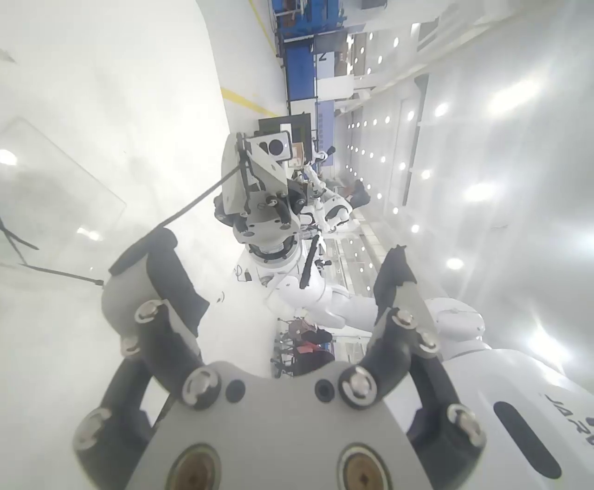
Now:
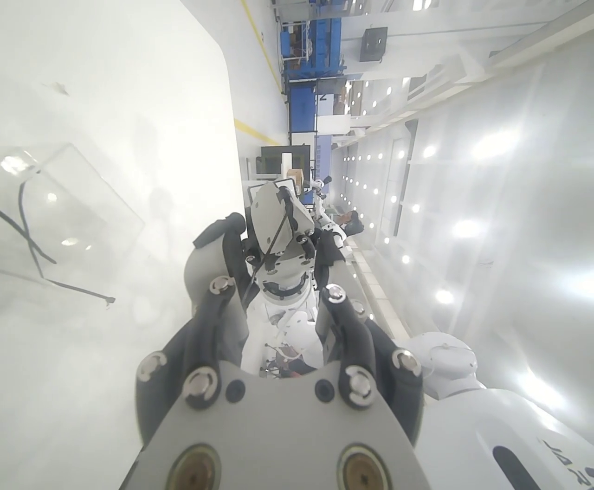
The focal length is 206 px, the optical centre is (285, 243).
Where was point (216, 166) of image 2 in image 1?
[203, 140]
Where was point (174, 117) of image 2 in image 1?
[147, 85]
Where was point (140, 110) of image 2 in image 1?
[105, 77]
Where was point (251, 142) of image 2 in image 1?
[247, 116]
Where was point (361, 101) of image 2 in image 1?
[365, 58]
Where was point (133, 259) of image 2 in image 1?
[121, 240]
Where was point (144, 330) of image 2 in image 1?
hidden
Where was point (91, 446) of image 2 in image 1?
hidden
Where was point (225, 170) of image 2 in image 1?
[214, 144]
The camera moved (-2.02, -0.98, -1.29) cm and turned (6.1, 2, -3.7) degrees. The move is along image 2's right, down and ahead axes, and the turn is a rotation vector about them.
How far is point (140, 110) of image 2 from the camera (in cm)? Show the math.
Match in image 1: (105, 77)
Lens distortion: small
Without the rotation = (105, 77) rotated by (-6.1, -2, 3.7) degrees = (117, 96)
Disparity in x = 117 - 140 = -23 px
Pixels from centre = 117 - 285 = -168 px
Depth = (focal length * move right - pixels from centre * move ahead) / disparity = (206 * (-2.02) - (-168) * (-1.29)) / (-23) = (-416.12 - 216.72) / (-23) = -632.84 / (-23) = 27.5 cm
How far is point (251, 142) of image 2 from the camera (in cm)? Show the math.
Match in image 1: (247, 116)
Lens distortion: small
Without the rotation = (247, 116) rotated by (-6.1, -2, 3.7) degrees = (249, 142)
Disparity in x = 249 - 251 = -2 px, too small to triangulate
Estimated depth ≈ 301.3 cm
